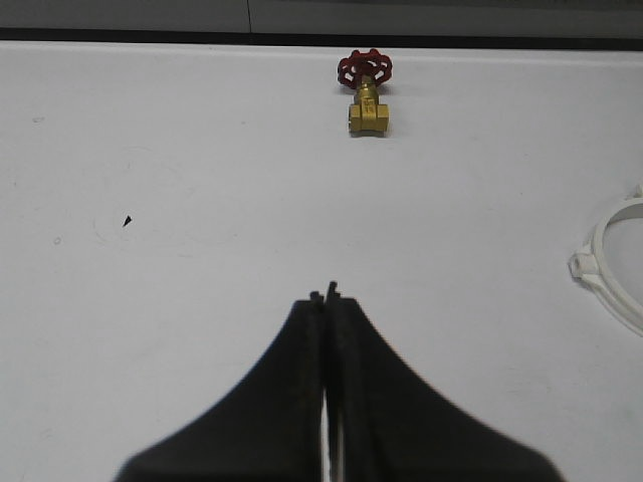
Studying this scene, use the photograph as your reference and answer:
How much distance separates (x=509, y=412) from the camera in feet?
1.031

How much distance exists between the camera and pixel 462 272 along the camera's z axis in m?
0.373

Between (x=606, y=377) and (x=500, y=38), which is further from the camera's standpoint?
(x=500, y=38)

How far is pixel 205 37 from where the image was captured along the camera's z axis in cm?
53.0

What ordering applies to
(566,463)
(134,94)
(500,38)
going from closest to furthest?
(566,463)
(134,94)
(500,38)

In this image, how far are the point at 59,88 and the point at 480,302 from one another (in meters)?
0.430

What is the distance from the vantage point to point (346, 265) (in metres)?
0.374

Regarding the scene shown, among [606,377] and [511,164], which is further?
[511,164]

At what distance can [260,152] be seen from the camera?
44.0 centimetres

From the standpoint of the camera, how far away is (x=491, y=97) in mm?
491

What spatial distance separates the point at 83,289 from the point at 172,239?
0.230ft

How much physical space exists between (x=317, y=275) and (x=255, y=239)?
5.8 centimetres

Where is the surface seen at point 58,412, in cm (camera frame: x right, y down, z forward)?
(-16.3, 12.0, 30.7)

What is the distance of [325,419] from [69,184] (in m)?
0.314

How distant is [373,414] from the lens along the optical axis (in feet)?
0.230

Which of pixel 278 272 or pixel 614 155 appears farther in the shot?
pixel 614 155

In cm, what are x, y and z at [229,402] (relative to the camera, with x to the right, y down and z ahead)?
(-1.4, 2.8, 7.4)

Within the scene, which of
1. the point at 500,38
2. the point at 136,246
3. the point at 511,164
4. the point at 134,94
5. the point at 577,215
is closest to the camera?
the point at 136,246

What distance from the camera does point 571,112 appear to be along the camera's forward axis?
481 mm

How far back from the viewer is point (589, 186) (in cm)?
42.7

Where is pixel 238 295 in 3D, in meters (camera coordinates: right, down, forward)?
(-0.061, 0.056, 0.357)

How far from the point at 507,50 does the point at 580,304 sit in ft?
0.986

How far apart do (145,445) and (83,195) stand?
0.677 ft
